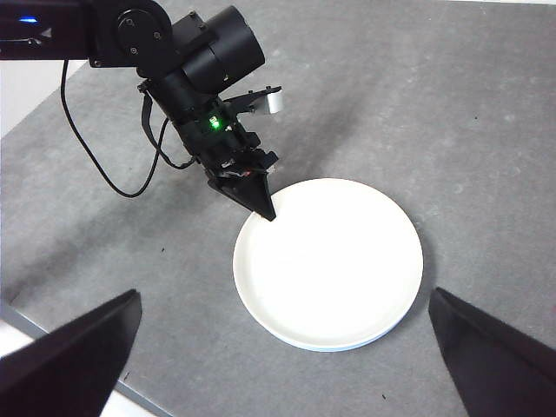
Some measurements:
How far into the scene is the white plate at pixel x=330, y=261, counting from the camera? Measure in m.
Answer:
0.456 meters.
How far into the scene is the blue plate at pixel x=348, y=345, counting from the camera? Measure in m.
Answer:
0.384 meters.
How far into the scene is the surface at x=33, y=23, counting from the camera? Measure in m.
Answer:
0.292 meters.
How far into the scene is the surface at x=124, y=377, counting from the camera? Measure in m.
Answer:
0.435 meters.
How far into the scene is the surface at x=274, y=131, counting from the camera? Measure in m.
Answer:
0.601 meters.
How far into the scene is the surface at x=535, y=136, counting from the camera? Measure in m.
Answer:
0.496 meters.
